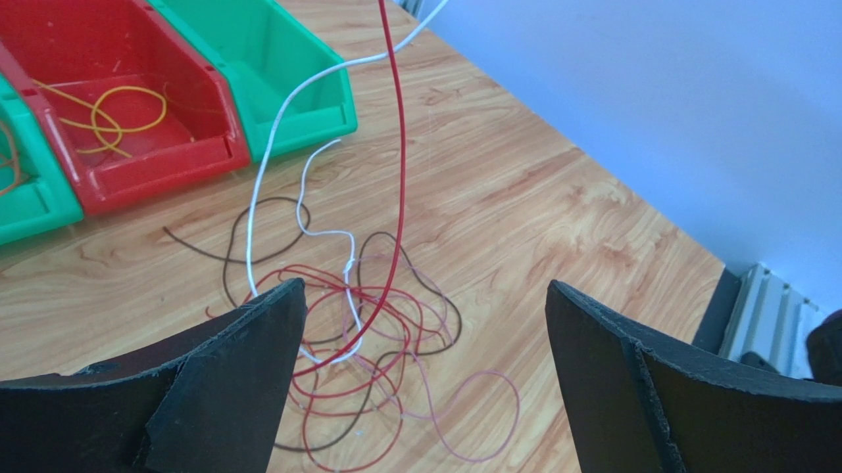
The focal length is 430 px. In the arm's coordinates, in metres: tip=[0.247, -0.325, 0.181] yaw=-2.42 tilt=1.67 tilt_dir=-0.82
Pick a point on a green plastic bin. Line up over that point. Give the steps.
Green plastic bin: at (261, 48)
Where the gripper would land: (337, 454)
Offset right in the picture ≈ -0.155 m
Offset up in the picture ≈ 0.382 m
Picture right, in the arm's axes = (cos(yaw), sin(yaw)) = (cos(-2.42), sin(-2.42)) = (-0.751, -0.661)
Picture up, in the arm's axes = (-sin(yaw), cos(yaw)) = (0.661, -0.751)
Move = offset right × picture right + offset up × picture up = -0.155 × (-0.751, -0.661) + 0.382 × (0.661, -0.751) = (0.369, -0.184) m
New position = tip + move = (0.247, -0.325) + (0.369, -0.184) = (0.616, -0.509) m
Distance to move = √(0.369² + (-0.184)²) = 0.412 m
Lined up before the move (within 0.02 m)? 0.412 ≥ 0.02, so no
